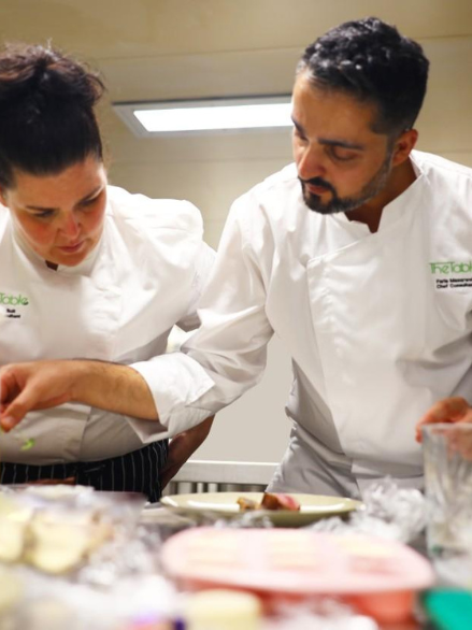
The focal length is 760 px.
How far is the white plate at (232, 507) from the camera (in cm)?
96.5
